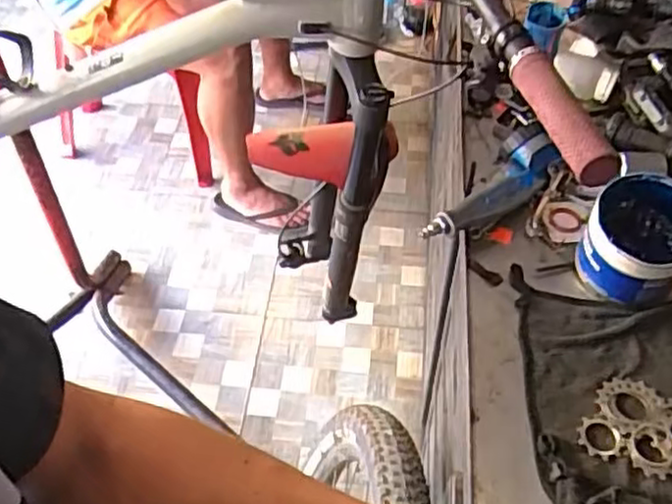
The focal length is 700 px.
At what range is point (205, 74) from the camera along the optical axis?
1.567m

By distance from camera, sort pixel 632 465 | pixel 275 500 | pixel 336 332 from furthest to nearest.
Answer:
1. pixel 336 332
2. pixel 632 465
3. pixel 275 500

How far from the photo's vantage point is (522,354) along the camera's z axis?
65.6 centimetres

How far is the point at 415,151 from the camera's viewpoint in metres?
2.052

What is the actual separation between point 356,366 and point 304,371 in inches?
4.66

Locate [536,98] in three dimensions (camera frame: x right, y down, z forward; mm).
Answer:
(150, -115, 517)

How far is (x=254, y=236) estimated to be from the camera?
185.8 cm

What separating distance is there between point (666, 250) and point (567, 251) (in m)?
0.096

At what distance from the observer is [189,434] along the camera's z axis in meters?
0.416

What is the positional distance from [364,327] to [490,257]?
983 millimetres

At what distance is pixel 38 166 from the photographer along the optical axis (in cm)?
129.7

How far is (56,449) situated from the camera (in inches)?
15.21

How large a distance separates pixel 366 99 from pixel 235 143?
98.8 cm

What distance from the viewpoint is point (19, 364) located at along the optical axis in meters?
0.336

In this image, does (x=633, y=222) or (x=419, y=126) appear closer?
(x=633, y=222)

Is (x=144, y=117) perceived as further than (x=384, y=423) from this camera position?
Yes

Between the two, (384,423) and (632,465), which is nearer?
(632,465)

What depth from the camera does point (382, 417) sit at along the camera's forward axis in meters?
0.939

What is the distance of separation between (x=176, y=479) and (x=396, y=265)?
4.672ft

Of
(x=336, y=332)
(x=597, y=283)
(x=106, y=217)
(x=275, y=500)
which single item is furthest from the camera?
(x=106, y=217)

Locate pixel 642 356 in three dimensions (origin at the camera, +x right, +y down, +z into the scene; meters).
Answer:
(0.285, 0.097, 0.647)

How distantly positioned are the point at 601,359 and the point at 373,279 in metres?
1.142

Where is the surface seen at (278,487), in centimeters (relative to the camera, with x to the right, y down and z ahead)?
(-3.3, 13.5, 40.5)
